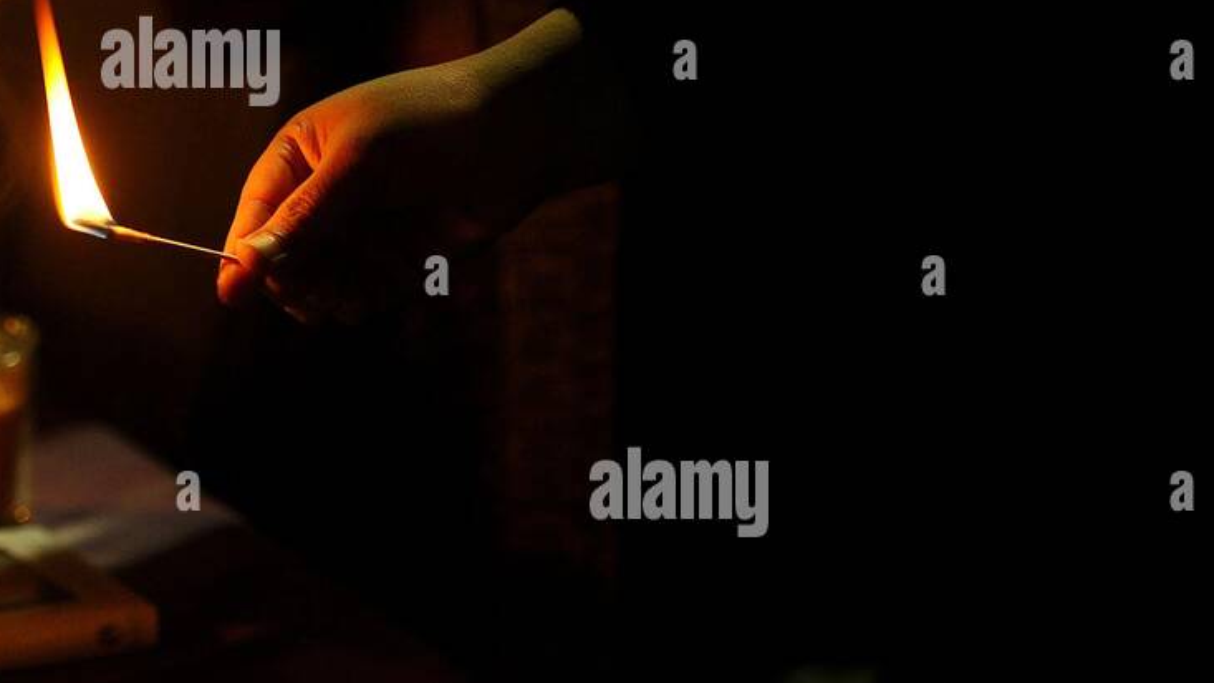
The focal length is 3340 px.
**Need depth of the match stick at [161, 241] from the camera. No need to be exact. Spell it out.**
Ninety-nine centimetres.

